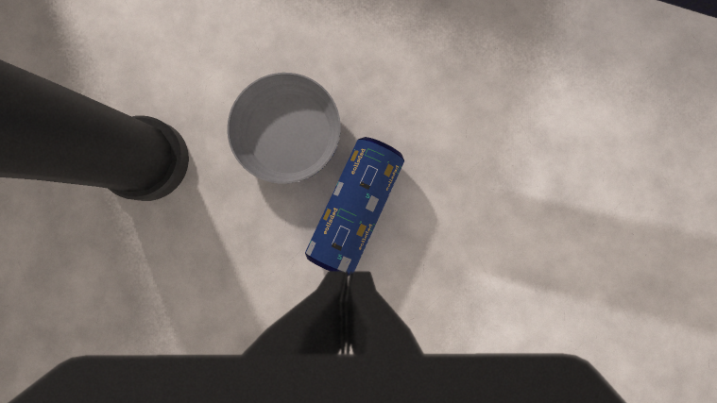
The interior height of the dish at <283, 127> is 0.024 metres.
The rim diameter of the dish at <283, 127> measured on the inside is 0.112 metres.
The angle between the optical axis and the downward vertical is 5 deg.
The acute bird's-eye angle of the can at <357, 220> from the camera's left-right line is 65 deg.
